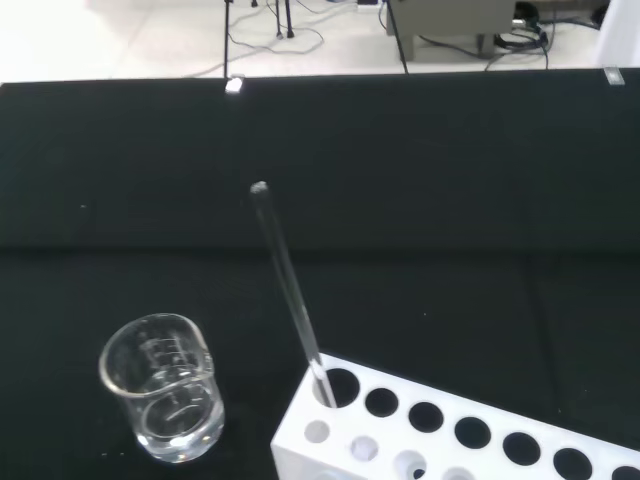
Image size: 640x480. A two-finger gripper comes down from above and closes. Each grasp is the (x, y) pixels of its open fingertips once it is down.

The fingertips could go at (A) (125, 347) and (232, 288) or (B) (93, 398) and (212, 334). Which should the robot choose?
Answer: B

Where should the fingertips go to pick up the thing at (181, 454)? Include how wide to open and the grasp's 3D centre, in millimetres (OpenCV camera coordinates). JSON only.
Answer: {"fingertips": [[99, 409], [222, 351]], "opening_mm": 90, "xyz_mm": [-113, 98, 432]}

